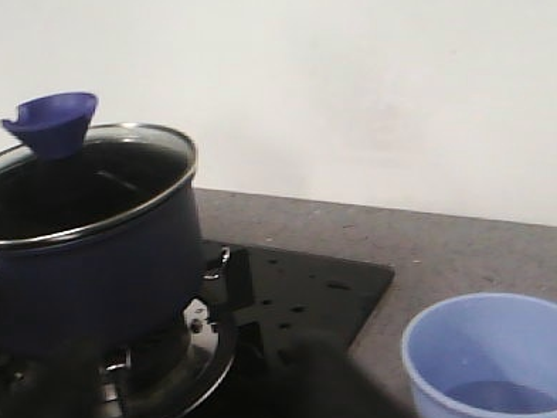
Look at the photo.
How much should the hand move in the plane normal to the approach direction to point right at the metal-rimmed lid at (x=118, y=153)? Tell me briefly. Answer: It's 0.052 m left and 0.068 m down.
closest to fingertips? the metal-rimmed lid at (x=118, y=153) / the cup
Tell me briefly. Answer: The nearer one: the cup.
